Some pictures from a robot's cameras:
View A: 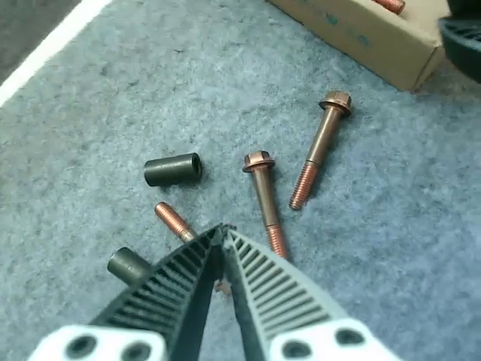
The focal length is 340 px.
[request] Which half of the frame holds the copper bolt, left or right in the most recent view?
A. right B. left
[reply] A
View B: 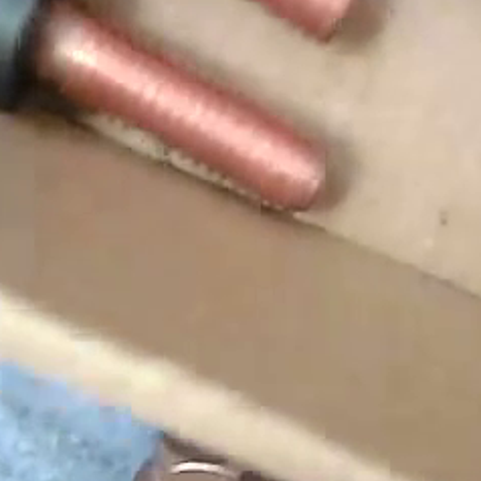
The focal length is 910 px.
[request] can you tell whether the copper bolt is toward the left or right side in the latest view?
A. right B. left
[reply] B
